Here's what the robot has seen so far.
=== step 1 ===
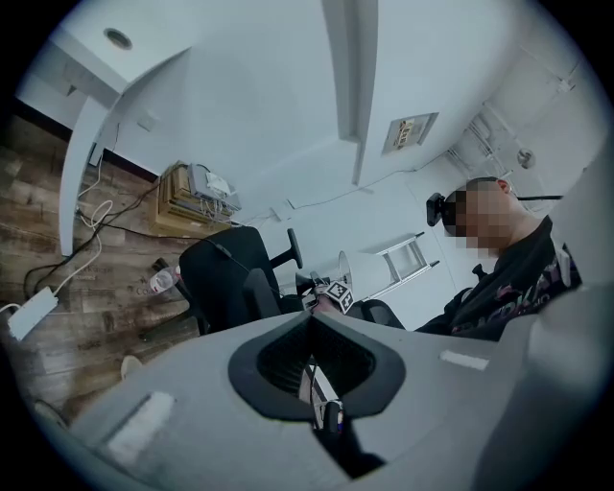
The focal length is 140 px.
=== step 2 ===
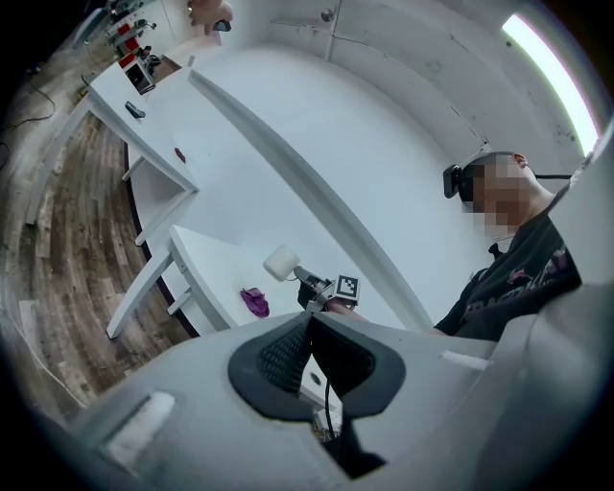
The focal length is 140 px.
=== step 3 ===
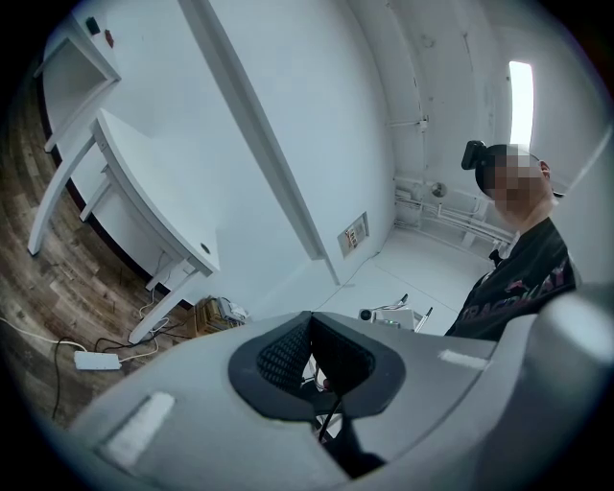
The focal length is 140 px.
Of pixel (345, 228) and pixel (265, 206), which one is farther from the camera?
The farther one is pixel (345, 228).
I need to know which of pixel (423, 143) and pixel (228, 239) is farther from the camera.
Pixel (423, 143) is more distant.
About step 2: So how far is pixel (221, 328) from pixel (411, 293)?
Around 1119 millimeters, point to point.
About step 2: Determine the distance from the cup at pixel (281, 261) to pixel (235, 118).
The distance is about 1592 millimeters.
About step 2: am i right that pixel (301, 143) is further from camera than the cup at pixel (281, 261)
yes
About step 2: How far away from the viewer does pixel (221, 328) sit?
Pixel (221, 328) sits about 349 millimeters away.
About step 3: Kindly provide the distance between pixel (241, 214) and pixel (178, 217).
About 577 millimeters.
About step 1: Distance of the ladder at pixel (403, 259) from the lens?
1457 millimeters or so.
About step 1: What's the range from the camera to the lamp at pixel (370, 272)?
The lamp at pixel (370, 272) sits about 513 millimeters away.
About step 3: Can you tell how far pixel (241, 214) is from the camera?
Approximately 1054 millimeters.
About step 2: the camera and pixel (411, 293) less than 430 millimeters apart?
no
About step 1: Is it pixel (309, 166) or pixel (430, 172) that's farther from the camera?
pixel (430, 172)
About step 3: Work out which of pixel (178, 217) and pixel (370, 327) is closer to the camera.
Pixel (370, 327) is in front.
